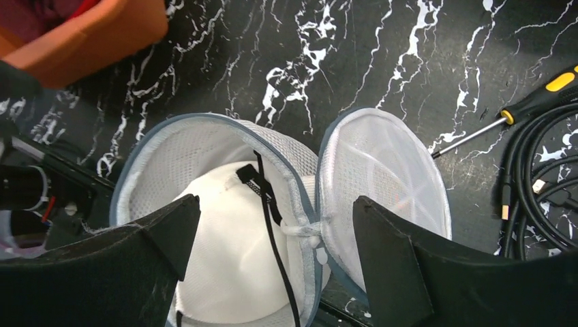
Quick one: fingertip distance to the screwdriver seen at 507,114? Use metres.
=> 0.24m
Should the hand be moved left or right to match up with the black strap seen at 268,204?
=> Left
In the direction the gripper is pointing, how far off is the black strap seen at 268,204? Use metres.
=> 0.07m
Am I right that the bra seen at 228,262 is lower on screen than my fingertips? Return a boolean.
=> True
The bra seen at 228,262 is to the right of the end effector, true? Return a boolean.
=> False
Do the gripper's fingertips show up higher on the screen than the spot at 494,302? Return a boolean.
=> True
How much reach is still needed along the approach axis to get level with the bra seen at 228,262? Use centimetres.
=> 2cm
